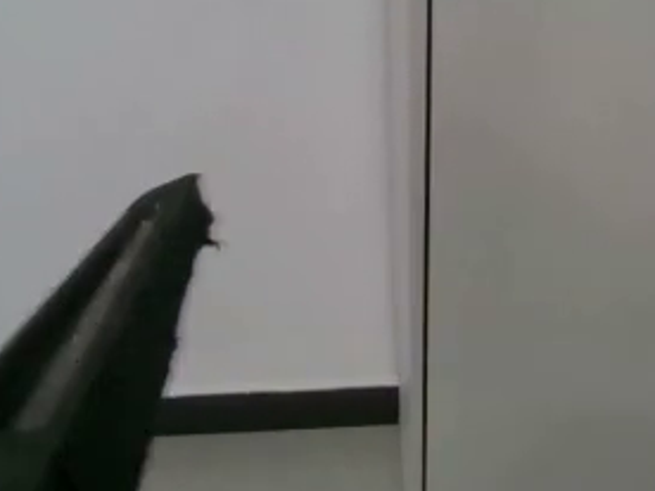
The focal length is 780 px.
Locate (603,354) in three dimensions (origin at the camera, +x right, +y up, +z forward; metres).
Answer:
(0.182, -0.072, 0.493)

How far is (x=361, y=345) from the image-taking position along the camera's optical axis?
0.82m

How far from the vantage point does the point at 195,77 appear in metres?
0.63

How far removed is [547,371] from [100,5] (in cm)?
42.3

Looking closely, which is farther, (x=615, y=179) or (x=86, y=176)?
(x=86, y=176)

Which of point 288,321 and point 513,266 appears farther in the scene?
point 288,321

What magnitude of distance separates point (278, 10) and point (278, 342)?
35.6 centimetres

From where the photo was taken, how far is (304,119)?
2.148ft

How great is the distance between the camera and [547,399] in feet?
1.71

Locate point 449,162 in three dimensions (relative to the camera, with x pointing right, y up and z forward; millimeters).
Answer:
(62, 42, 388)

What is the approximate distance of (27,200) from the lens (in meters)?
0.71

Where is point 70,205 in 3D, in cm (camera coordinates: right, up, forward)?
(-22.4, 3.6, 71.0)

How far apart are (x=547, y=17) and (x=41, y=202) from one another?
510 millimetres

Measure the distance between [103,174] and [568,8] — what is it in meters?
0.47

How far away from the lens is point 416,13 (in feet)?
1.11

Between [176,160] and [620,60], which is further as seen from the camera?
[176,160]

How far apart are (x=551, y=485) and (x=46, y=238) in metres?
0.49

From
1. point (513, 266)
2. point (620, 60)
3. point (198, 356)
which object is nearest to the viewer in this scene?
point (620, 60)

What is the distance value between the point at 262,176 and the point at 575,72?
0.37 meters

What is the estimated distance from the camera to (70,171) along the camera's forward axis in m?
0.69

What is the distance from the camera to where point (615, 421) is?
54.2cm

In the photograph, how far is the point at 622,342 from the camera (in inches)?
19.10

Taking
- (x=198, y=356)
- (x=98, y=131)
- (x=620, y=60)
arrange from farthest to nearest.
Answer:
1. (x=198, y=356)
2. (x=98, y=131)
3. (x=620, y=60)
